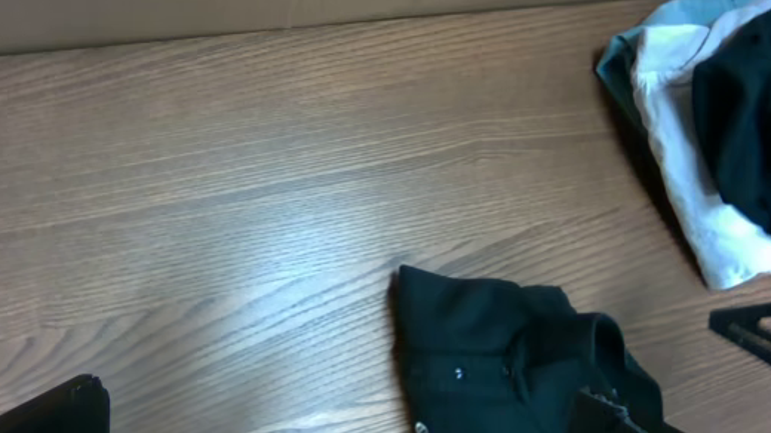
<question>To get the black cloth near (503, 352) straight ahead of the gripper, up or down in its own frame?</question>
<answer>down</answer>
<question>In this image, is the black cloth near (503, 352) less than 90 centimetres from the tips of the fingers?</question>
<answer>yes</answer>
